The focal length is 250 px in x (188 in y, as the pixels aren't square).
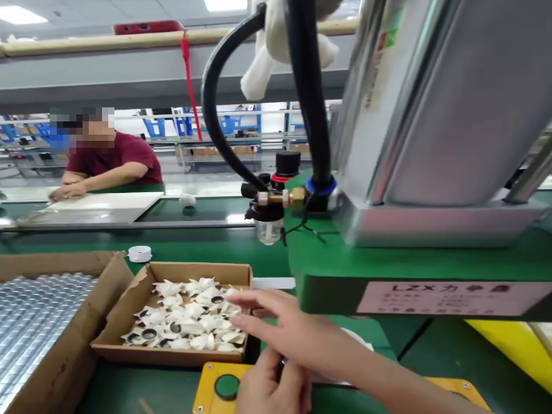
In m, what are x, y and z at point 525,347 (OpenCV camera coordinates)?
(0.315, 0.242, 0.336)

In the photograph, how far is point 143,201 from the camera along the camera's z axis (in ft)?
3.209

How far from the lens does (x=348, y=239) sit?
0.414 ft

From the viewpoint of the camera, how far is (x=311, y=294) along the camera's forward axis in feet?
0.368

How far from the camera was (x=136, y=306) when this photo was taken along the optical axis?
1.234ft

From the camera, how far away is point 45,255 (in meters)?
0.403

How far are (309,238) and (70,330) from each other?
33.8 cm

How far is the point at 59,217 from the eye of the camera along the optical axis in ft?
2.561

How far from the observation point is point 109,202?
968mm

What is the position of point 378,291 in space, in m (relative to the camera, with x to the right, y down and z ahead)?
(0.044, 0.049, 0.108)

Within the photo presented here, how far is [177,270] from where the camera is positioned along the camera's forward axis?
46.2 cm

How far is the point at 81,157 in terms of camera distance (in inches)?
51.88

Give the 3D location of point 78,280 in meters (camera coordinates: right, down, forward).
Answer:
(-0.376, 0.184, 0.398)
